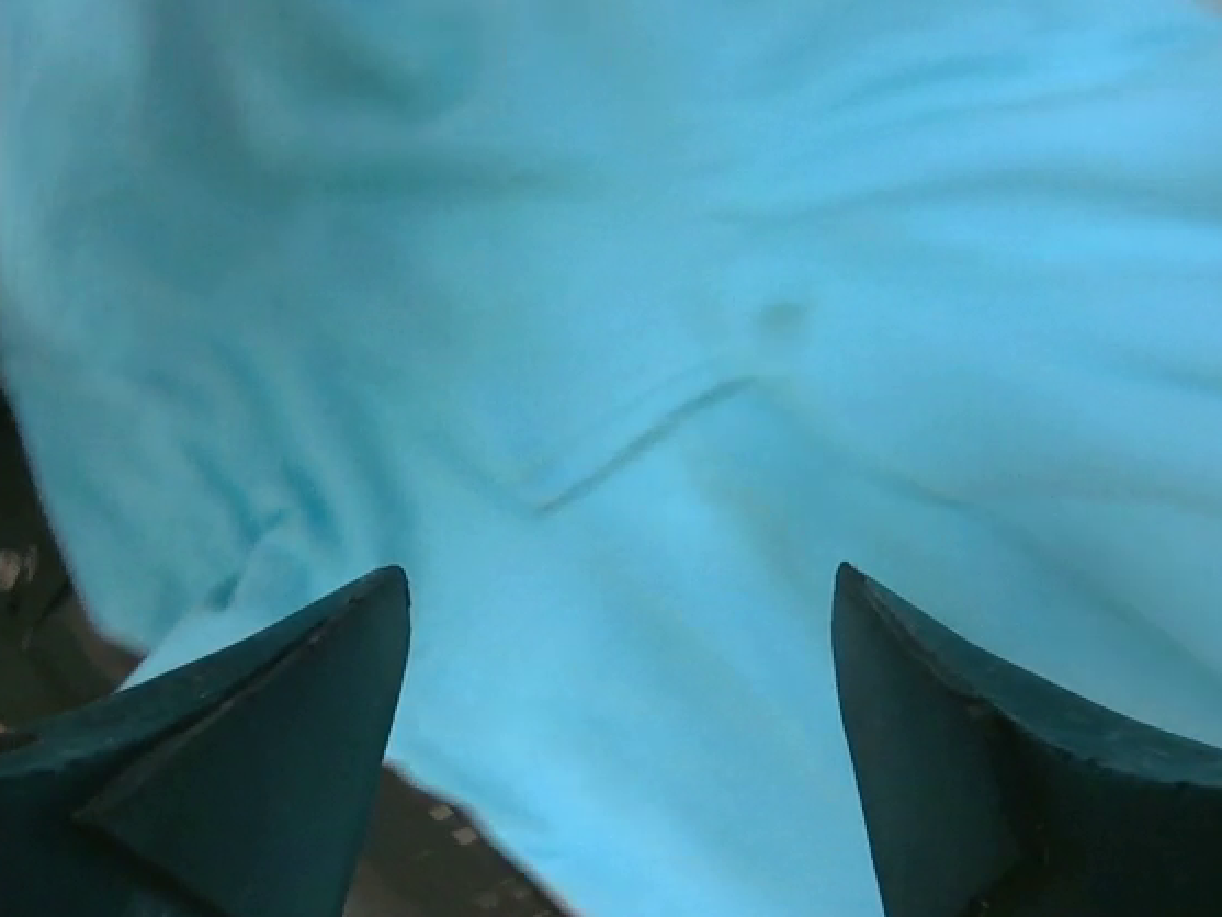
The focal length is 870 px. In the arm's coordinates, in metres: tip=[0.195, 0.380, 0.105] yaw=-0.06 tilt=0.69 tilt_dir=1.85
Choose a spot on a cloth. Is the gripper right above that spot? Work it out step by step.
Cloth: at (613, 299)
Where the gripper would land: (723, 476)
Error right in the picture ≈ -0.031 m
Error up in the picture ≈ 0.047 m
Picture right, in the arm's axes = (cos(yaw), sin(yaw)) = (cos(-0.06), sin(-0.06)) = (0.998, -0.060)
Picture up, in the arm's axes = (-sin(yaw), cos(yaw)) = (0.060, 0.998)
Move = error right × picture right + error up × picture up = -0.031 × (0.998, -0.060) + 0.047 × (0.060, 0.998) = (-0.028, 0.049) m
Target = tip + move = (0.195, 0.380) + (-0.028, 0.049) = (0.167, 0.429) m
Distance to move = √((-0.028)² + 0.049²) = 0.056 m
Lined up (within 0.02 m)? 0.056 ≥ 0.02, so no
